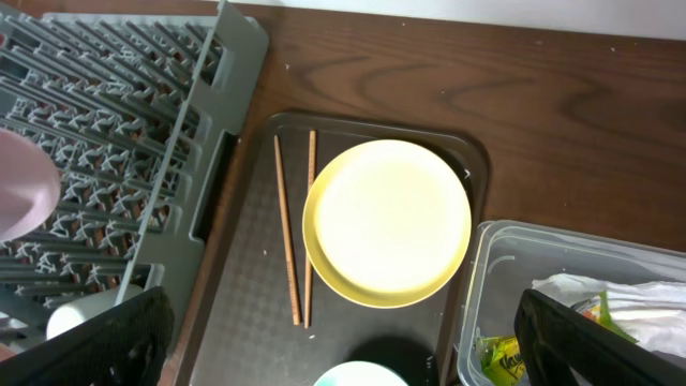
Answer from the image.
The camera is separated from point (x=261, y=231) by 0.45 m.
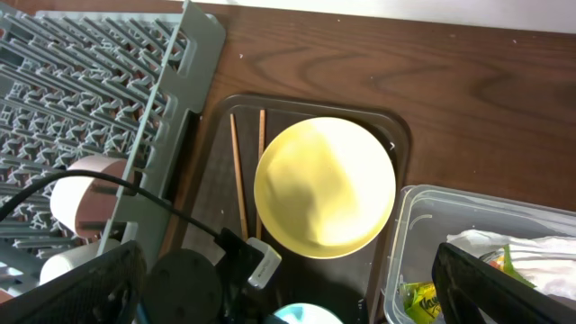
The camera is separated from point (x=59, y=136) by 0.55 m.
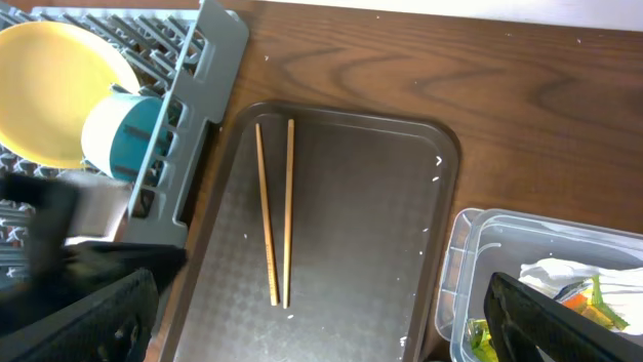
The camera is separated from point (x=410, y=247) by 0.38 m.
